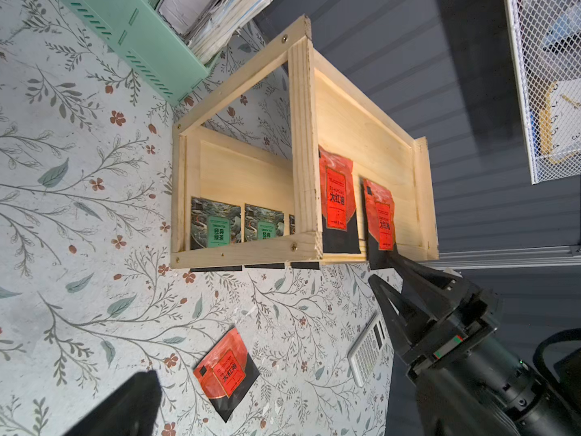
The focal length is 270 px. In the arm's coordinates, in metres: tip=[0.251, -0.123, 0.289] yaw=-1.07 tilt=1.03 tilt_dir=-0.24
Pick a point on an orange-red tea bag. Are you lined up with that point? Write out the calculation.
Orange-red tea bag: at (378, 214)
Going straight down, the gripper lands at: (80, 326)
Error right in the image ≈ 0.205 m
Error up in the image ≈ 0.108 m
Image right, in the arm's axes = (cos(yaw), sin(yaw)) = (cos(-1.07), sin(-1.07)) = (0.480, -0.877)
Image up, in the arm's axes = (-sin(yaw), cos(yaw)) = (0.877, 0.480)
Move = error right × image right + error up × image up = 0.205 × (0.480, -0.877) + 0.108 × (0.877, 0.480) = (0.193, -0.128) m
New position = tip + move = (0.251, -0.123) + (0.193, -0.128) = (0.444, -0.251) m
Distance to move = √(0.193² + (-0.128)²) = 0.232 m
Lined up (within 0.02 m)? 0.232 ≥ 0.02, so no
